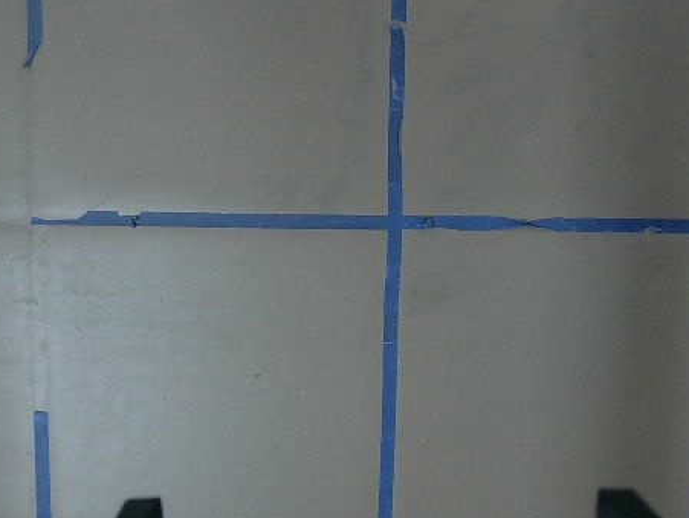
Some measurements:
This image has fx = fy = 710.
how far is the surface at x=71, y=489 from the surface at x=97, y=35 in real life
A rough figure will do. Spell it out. thirty-one centimetres
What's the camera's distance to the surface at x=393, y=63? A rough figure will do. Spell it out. forty-seven centimetres
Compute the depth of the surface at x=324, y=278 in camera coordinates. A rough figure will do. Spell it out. forty-eight centimetres
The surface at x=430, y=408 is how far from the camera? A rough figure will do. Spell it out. fifty centimetres
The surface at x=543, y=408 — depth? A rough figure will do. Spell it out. fifty centimetres
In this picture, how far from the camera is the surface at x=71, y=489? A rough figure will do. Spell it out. fifty centimetres
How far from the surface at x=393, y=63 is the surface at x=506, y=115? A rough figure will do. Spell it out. eight centimetres
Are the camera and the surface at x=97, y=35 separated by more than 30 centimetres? yes
